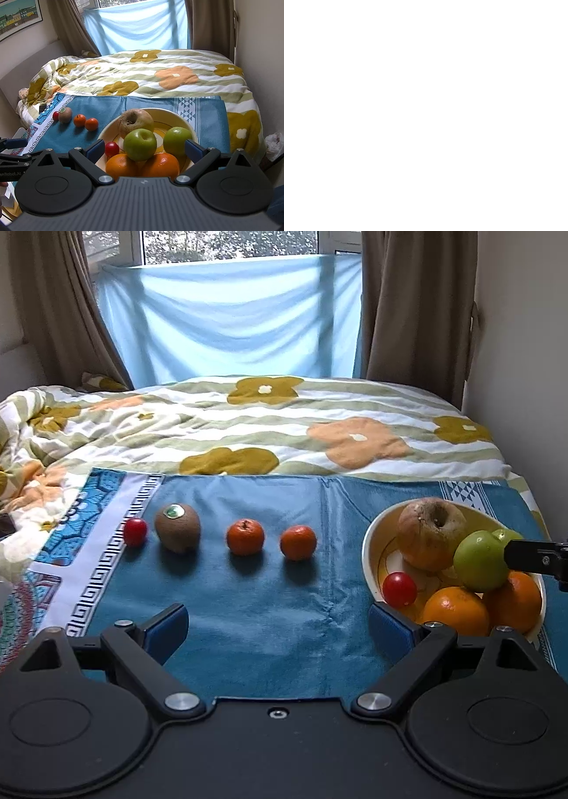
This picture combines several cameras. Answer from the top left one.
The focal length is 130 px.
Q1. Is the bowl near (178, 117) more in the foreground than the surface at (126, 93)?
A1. yes

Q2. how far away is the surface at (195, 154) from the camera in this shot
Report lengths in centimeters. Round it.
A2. Roughly 10 cm from the viewpoint.

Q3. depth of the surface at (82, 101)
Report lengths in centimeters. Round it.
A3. About 46 cm from the camera.

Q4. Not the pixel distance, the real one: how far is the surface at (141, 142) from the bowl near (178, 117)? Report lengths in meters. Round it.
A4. It comes to 0.12 m.

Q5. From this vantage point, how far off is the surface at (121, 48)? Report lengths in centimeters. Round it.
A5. Depth: 160 cm.

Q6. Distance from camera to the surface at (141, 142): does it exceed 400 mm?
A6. no

